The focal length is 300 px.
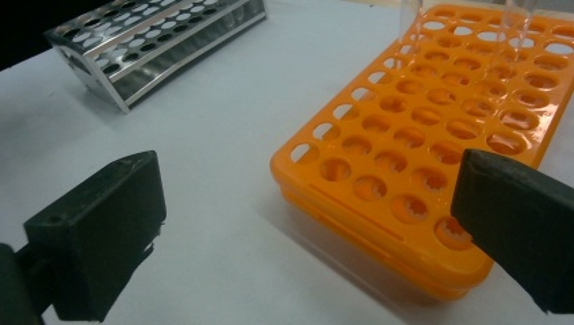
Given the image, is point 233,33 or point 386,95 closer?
point 386,95

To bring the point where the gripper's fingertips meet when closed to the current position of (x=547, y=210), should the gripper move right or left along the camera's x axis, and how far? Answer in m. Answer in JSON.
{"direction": "right", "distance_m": 0.045}

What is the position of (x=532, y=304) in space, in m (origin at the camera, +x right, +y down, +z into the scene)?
(0.130, 0.075, 0.155)

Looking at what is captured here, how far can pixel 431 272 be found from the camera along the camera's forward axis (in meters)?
0.130

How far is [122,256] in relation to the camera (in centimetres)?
6.8

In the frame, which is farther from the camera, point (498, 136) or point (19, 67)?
point (19, 67)

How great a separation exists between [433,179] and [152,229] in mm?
141

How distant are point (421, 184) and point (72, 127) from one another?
1.158 ft

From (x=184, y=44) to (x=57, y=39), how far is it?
0.127 meters

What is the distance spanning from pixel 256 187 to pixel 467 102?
6.21 inches

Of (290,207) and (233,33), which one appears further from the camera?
(233,33)

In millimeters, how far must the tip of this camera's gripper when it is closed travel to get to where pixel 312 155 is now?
68

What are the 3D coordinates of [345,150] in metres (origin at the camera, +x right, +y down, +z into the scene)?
(0.036, -0.007, 0.180)

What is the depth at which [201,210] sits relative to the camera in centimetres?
22.4

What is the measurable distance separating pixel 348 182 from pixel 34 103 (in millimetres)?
417

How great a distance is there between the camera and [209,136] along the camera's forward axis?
0.915 ft

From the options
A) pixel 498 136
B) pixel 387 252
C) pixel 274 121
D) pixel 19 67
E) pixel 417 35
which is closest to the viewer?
pixel 387 252

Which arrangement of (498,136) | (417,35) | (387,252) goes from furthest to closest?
(417,35), (498,136), (387,252)

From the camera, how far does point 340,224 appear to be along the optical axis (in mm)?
172

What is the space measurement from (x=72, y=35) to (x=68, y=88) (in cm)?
10.9

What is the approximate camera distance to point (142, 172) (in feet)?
0.251

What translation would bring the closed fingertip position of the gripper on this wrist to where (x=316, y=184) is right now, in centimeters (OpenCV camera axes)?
(0.8, 0.6, 5.2)

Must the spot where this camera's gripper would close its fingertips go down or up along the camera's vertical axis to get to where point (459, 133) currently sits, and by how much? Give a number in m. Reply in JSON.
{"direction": "up", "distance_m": 0.024}

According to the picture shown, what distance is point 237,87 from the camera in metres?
0.324

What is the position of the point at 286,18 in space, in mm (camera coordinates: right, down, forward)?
(0, -205, 418)

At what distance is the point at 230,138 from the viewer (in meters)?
0.271

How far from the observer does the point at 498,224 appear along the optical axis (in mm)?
72
